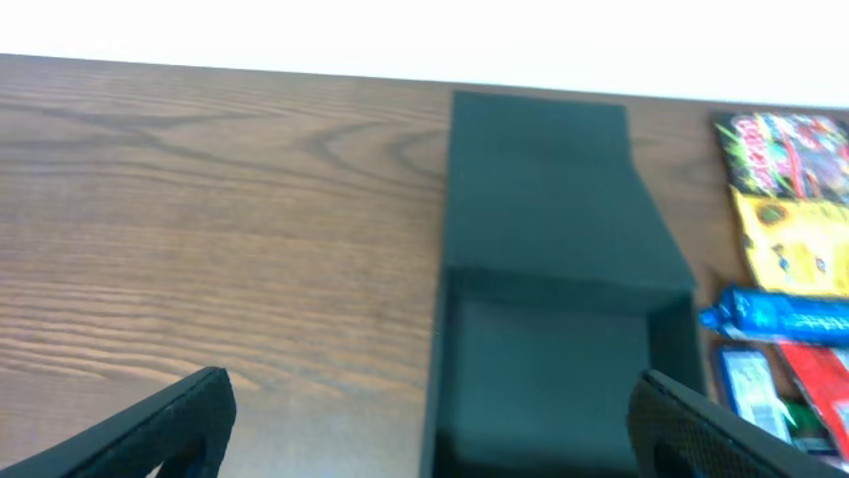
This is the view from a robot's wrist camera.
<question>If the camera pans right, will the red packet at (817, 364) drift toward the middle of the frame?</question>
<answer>yes</answer>
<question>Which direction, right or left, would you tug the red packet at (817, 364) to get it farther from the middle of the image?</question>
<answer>right</answer>
